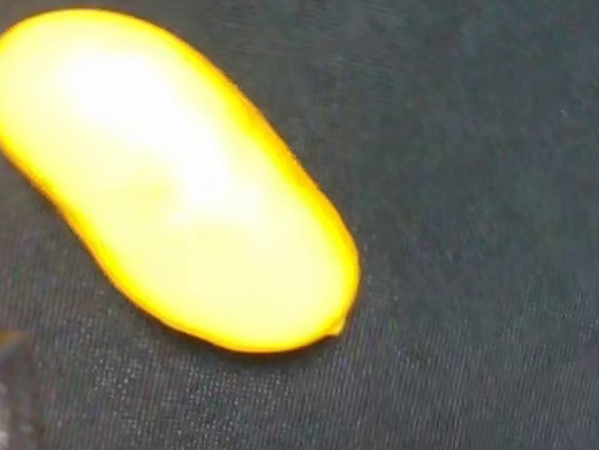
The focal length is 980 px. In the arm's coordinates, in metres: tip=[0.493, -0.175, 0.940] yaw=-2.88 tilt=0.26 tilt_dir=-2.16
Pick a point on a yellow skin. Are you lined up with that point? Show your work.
Yellow skin: pixel (164, 169)
Spot straight below the gripper: (259, 94)
Error right in the image ~ -0.030 m
Error up in the image ~ -0.010 m
Image right, in the arm's axes = (cos(yaw), sin(yaw)) = (cos(-2.88), sin(-2.88)) = (-0.966, -0.259)
Image up, in the arm's axes = (-sin(yaw), cos(yaw)) = (0.259, -0.966)
Move = error right * image right + error up * image up = -0.030 * (-0.966, -0.259) + (-0.010) * (0.259, -0.966) = (0.026, 0.017) m
New position = tip + move = (0.493, -0.175) + (0.026, 0.017) = (0.519, -0.158) m
Distance to move = sqrt(0.026**2 + 0.017**2) = 0.031 m
Lined up (within 0.02 m)? 0.031 >= 0.02, so no
